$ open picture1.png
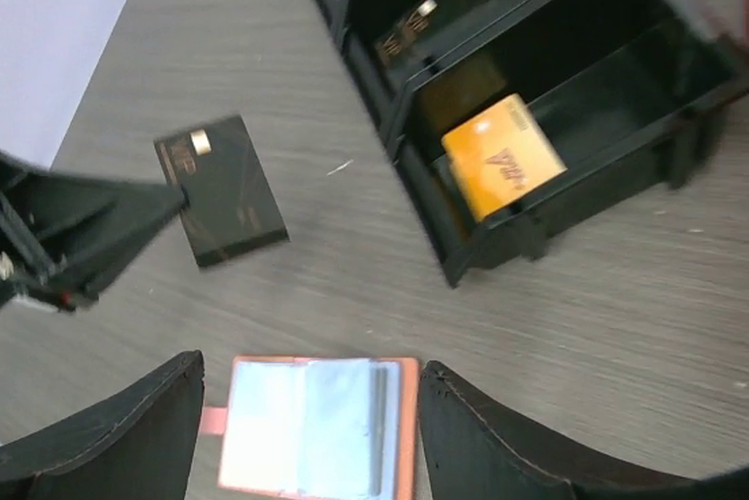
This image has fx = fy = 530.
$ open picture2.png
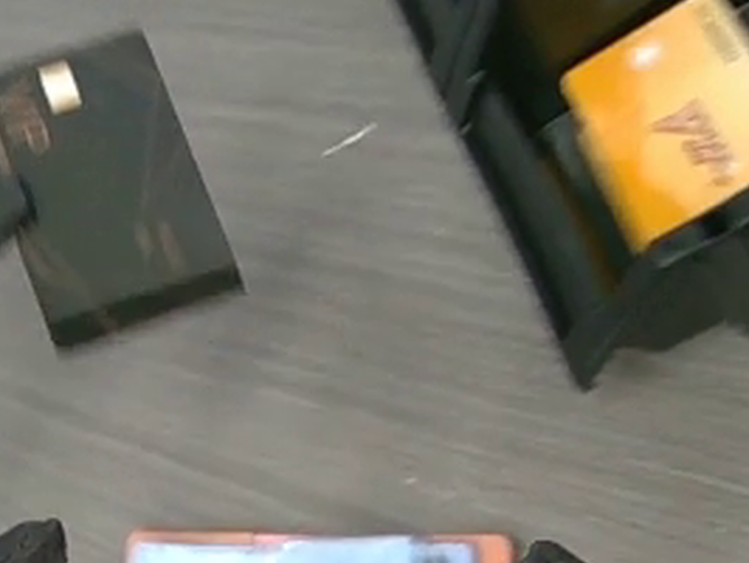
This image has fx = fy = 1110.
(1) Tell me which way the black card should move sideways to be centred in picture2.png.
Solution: right
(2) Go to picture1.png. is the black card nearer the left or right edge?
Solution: left
